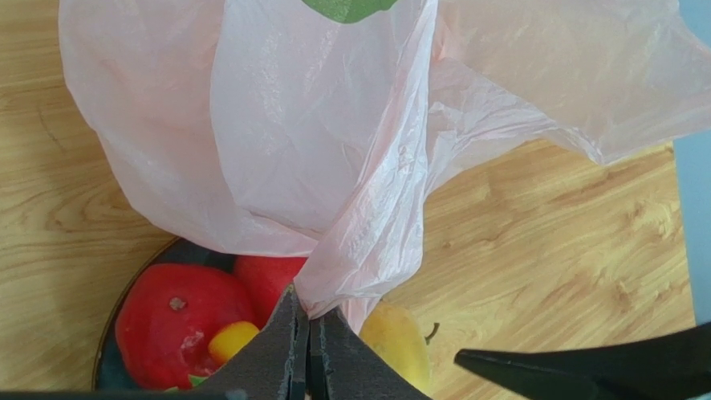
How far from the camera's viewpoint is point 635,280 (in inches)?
25.45

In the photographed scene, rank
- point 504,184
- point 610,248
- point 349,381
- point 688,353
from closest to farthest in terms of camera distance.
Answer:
point 349,381
point 688,353
point 504,184
point 610,248

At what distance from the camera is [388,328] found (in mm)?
326

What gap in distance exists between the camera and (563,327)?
0.565 m

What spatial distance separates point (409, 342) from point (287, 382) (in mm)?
257

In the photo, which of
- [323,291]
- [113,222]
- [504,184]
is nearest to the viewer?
[323,291]

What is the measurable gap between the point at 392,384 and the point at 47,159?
281 millimetres

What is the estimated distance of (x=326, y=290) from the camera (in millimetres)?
117

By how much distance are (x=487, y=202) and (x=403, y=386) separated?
43.4 cm

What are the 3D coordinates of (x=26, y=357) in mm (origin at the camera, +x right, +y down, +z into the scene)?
(-189, 90, 278)

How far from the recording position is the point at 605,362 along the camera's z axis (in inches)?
8.48

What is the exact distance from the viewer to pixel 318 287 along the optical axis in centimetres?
11.7

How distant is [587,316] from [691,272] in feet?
0.942

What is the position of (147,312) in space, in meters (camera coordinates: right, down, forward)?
(-0.103, 0.055, 0.246)

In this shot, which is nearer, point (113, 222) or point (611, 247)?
point (113, 222)

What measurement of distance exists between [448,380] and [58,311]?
32.8 cm

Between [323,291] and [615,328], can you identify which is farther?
[615,328]

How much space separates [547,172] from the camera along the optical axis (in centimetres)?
55.3

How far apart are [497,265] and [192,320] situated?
336 millimetres

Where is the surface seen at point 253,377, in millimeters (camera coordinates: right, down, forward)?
(-17, 29, 82)

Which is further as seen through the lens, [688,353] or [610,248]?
[610,248]

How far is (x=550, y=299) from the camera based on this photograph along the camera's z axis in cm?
55.3

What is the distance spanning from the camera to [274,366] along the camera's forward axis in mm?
88
